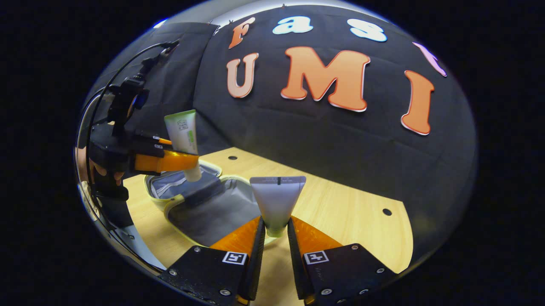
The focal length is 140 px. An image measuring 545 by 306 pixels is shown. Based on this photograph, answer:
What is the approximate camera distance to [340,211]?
16.03 inches

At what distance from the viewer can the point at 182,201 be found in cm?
28.2

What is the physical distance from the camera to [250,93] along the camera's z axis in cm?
64.0

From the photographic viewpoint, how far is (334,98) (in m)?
0.444

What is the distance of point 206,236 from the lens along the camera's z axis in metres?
0.252

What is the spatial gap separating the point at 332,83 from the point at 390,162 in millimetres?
426

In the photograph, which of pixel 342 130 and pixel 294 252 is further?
pixel 342 130

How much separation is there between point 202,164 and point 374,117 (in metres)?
0.705

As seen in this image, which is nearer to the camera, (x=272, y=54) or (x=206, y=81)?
(x=272, y=54)

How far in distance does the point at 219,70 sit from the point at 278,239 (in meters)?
1.042

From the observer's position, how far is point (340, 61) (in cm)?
36.4

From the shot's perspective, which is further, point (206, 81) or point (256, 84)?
point (206, 81)

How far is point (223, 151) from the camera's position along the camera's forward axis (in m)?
0.783

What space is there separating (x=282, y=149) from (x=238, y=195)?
1.138 feet

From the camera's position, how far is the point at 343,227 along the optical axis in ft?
1.097

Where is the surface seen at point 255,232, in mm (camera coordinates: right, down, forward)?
(-17, 77, 104)

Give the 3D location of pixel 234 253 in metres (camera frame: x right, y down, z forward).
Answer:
(-0.026, 0.070, 0.064)

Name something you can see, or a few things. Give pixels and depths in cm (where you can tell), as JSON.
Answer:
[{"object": "worktop", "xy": [340, 212], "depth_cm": 40.0}, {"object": "pale bright strip", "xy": [238, 9]}, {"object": "pale tube", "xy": [276, 202], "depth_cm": 10.4}]
